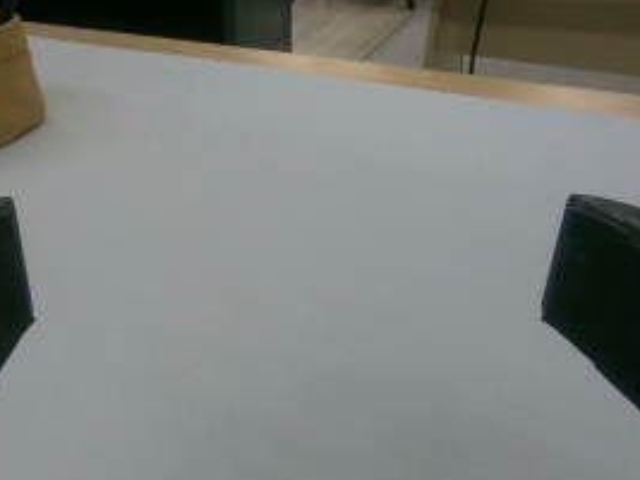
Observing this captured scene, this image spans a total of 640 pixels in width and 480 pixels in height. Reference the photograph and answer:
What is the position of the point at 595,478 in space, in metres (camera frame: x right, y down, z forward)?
(0.084, 0.074, 0.175)

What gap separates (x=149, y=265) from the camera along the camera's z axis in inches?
9.75

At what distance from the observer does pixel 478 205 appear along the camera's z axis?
29.6 cm

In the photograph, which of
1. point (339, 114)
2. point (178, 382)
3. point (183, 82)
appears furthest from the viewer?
point (183, 82)

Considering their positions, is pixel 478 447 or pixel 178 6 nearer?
pixel 478 447

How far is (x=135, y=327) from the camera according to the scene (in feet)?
0.708

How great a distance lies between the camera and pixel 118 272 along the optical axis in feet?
0.796

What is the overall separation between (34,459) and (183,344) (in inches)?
2.65

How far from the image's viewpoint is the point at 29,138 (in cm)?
35.0

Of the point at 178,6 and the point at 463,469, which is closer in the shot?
the point at 463,469

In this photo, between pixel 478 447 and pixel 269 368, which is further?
pixel 269 368

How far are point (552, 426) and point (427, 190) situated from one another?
15.0cm

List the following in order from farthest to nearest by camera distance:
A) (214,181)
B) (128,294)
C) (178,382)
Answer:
(214,181), (128,294), (178,382)

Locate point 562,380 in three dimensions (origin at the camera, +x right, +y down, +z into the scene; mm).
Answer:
(87, 51, 205)

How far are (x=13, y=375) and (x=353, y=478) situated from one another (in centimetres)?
13.5

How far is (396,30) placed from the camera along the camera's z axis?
2.868 metres

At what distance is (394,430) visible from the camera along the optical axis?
0.606ft

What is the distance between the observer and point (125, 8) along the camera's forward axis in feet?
4.515

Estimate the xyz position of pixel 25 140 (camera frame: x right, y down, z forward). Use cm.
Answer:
(-21.1, -7.1, 34.6)

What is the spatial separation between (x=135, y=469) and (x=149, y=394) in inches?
1.14

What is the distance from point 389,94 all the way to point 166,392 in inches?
11.92

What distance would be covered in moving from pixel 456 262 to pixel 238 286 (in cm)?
10.3

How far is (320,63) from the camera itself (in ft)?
1.731
